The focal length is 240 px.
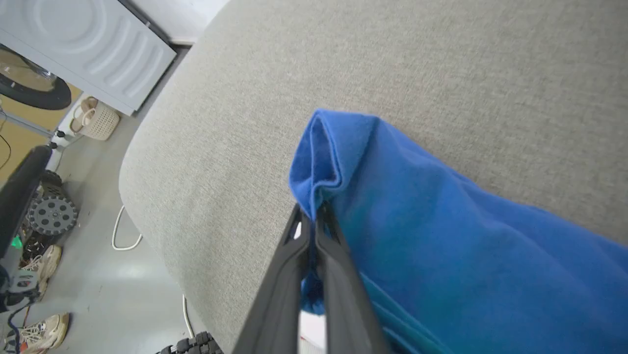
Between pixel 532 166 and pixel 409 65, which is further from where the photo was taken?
pixel 409 65

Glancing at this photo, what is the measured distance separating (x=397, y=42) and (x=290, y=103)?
0.112 metres

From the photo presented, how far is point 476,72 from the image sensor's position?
167mm

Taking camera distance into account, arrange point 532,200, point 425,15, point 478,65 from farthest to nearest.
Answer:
point 425,15 → point 478,65 → point 532,200

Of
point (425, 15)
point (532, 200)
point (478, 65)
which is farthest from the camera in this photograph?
point (425, 15)

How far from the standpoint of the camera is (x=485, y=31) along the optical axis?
0.581 feet

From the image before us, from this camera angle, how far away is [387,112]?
19.1 cm

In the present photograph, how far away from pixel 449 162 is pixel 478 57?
0.088 meters

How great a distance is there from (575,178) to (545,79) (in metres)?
0.068

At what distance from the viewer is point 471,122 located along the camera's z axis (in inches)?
6.12

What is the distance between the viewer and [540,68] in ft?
0.481

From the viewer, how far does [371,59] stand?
0.226 metres

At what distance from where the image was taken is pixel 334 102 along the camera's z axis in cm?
22.5

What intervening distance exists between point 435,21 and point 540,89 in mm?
114

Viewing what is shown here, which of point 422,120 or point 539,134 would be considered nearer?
point 539,134

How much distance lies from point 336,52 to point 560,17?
18.0 cm

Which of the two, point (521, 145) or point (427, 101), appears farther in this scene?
point (427, 101)

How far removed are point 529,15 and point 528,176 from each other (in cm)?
13.1

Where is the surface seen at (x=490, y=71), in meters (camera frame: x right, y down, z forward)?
(0.121, -0.086, 0.163)

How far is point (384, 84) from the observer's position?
0.672ft

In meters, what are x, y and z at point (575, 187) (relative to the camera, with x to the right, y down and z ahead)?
(0.132, -0.004, 0.117)

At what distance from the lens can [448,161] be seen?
6.05 inches

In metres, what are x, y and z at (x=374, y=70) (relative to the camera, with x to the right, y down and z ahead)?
(0.054, -0.113, 0.217)
